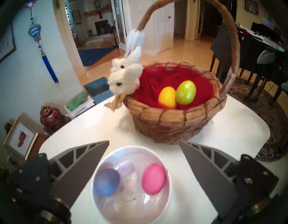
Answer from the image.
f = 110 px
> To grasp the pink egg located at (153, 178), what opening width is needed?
4 centimetres
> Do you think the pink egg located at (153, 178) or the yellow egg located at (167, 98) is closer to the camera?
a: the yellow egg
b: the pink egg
b
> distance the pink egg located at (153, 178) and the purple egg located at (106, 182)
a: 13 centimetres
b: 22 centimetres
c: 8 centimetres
c
